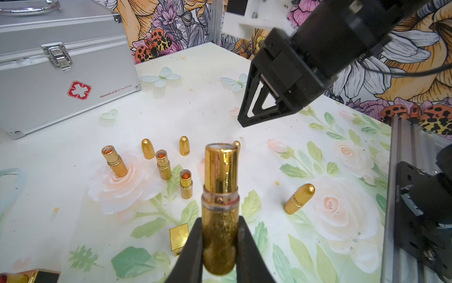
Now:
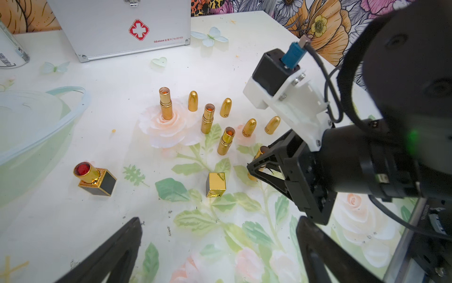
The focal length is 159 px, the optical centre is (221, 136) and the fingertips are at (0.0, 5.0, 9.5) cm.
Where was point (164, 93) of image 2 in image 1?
[108, 153]
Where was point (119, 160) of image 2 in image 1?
[63, 244]
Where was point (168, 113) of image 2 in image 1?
[120, 170]
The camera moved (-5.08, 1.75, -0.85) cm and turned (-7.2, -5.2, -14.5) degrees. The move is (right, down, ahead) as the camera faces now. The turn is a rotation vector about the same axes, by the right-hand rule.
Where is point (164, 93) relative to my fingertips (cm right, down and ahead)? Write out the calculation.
In image 1: (108, 153)
Lens distortion: small
Without the rotation = (108, 153) rotated by (7.2, 5.2, 14.5) degrees = (130, 107)
Disparity in x = 130 - 164 = -34 px
Pixels from centre = 130 - 221 = -91 px
Depth = (focal length * move right - pixels from centre * move ahead) / disparity = (159 * (-5.08) - (-91) * (-0.85)) / (-34) = (-807.72 - 77.35) / (-34) = -885.07 / (-34) = 26.0 cm
Right of the camera ~ -9.3 cm
Down from the camera ~ -6.5 cm
Offset = (right, down, depth) - fingertips = (-9.3, -6.5, 26.0) - (0.0, 5.0, 9.5) = (-9.3, -11.5, 16.5) cm
Is that point where the fingertips would close? no
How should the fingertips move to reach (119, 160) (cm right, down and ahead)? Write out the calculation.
In image 1: (63, 244)
Lens distortion: small
Without the rotation = (63, 244) rotated by (7.2, 5.2, 14.5) degrees = (81, 176)
Disparity in x = 81 - 119 = -38 px
Pixels from centre = 81 - 221 = -140 px
Depth = (focal length * move right - pixels from centre * move ahead) / disparity = (159 * (-5.08) - (-140) * (-0.85)) / (-38) = (-807.72 - 119) / (-38) = -926.72 / (-38) = 24.4 cm
Right of the camera ~ -15.7 cm
Down from the camera ~ 3.4 cm
Offset = (right, down, depth) - fingertips = (-15.7, 3.4, 24.4) - (0.0, 5.0, 9.5) = (-15.7, -1.6, 14.9) cm
Is that point where the fingertips would close? no
